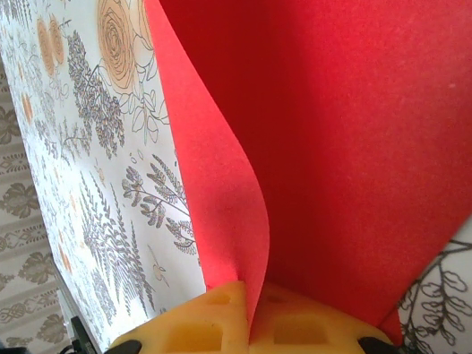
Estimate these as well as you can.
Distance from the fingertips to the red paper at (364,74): 65mm.
